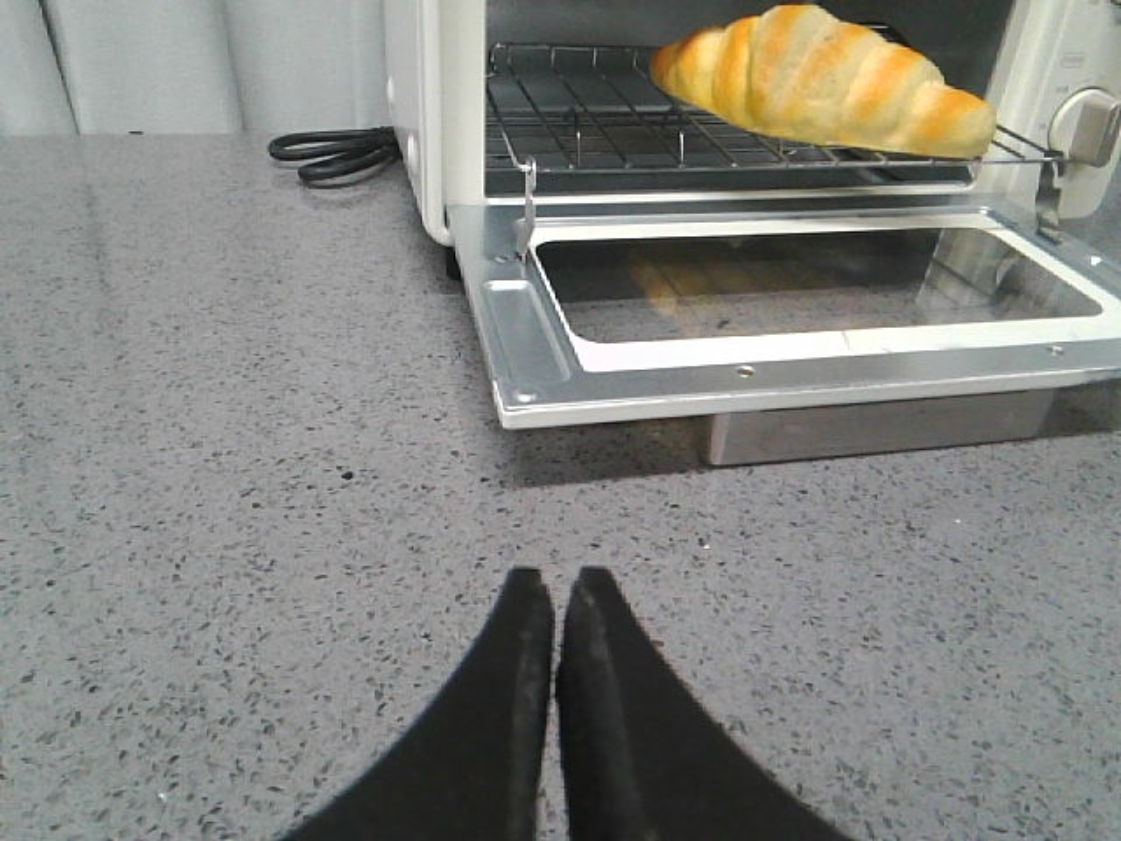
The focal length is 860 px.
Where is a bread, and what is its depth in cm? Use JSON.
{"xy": [796, 74], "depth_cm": 36.7}
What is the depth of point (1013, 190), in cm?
43.6
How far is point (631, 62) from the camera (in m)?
0.553
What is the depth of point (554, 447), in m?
0.308
